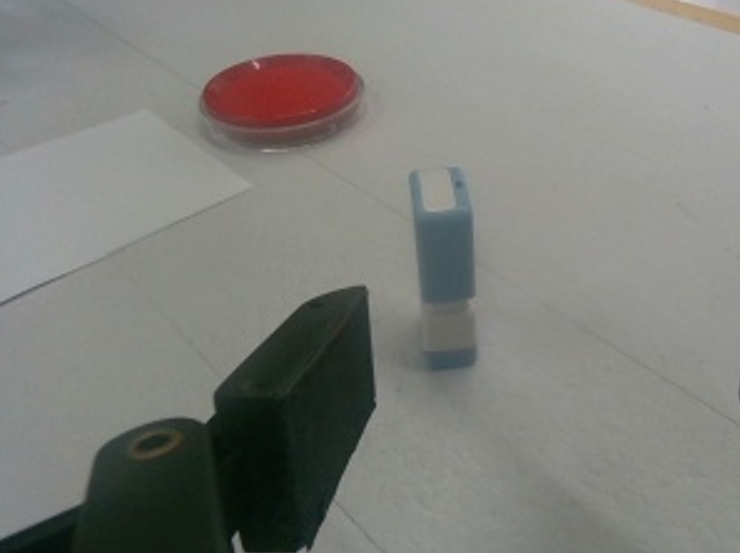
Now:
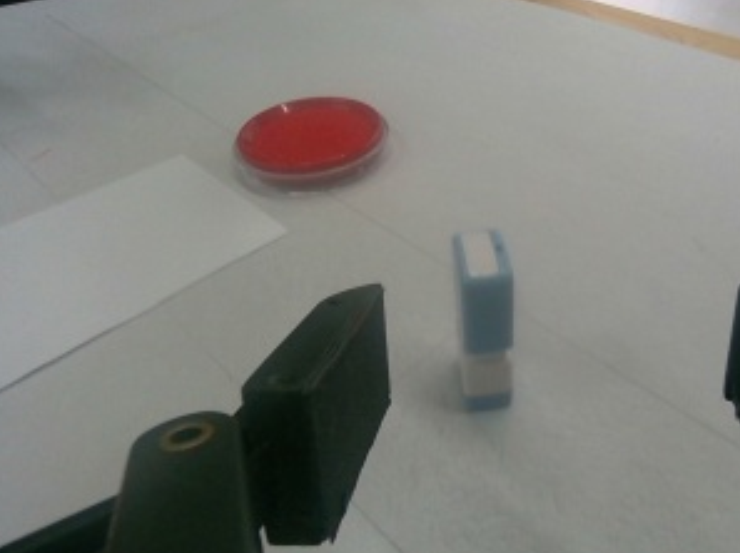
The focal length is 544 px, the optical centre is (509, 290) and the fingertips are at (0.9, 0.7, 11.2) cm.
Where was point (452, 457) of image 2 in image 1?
[408, 416]
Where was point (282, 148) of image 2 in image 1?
[250, 103]
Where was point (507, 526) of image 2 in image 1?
[463, 488]
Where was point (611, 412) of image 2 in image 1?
[582, 373]
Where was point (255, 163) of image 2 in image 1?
[220, 117]
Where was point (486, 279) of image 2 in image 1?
[442, 215]
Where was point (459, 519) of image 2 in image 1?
[412, 480]
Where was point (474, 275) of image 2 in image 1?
[430, 211]
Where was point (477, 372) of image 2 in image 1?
[436, 324]
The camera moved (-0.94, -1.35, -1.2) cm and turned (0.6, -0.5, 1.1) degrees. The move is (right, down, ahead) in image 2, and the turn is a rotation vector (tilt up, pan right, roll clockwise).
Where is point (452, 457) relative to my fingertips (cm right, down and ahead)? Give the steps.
Match in image 1: (408, 416)
Lens distortion: small
Corrected for the turn = (408, 416) rotated by (-0.6, 0.5, -1.1) degrees = (415, 424)
Disparity in x = 415 - 452 = -37 px
Pixels from centre = 415 - 509 = -94 px
Depth = (focal length × move right - pixels from centre × move ahead) / disparity = (544 × (-0.94) - (-94) × (-1.2)) / (-37) = (-511.36 - 112.8) / (-37) = -624.16 / (-37) = 16.9 cm
Right of the camera = (x - centre x) × depth / focal length = (452 - 509) × 16.9 / 544 = -1.8 cm
Down from the camera = (y - centre y) × depth / focal length = (457 - 290) × 16.9 / 544 = 5.2 cm
Offset = (right, down, depth) - fingertips = (-1.8, 5.2, 16.9) - (0.9, 0.7, 11.2) = (-2.7, 4.5, 5.7) cm
Would closing now pinch that exact spot? no
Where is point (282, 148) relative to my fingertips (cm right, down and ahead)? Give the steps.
Match in image 1: (250, 103)
Lens distortion: small
Corrected for the turn = (250, 103) rotated by (-0.6, 0.5, -1.1) degrees = (253, 115)
Disparity in y = 115 - 148 = -33 px
Pixels from centre = 115 - 290 = -175 px
Depth = (focal length × move down - pixels from centre × move ahead) / disparity = (544 × (-1.35) - (-175) × (-1.2)) / (-33) = (-734.4 - 210) / (-33) = -944.4 / (-33) = 28.6 cm
Right of the camera = (x - centre x) × depth / focal length = (282 - 509) × 28.6 / 544 = -11.9 cm
Down from the camera = (y - centre y) × depth / focal length = (148 - 290) × 28.6 / 544 = -7.5 cm
Offset = (right, down, depth) - fingertips = (-11.9, -7.5, 28.6) - (0.9, 0.7, 11.2) = (-12.8, -8.2, 17.4) cm
Would closing now pinch that exact spot? no
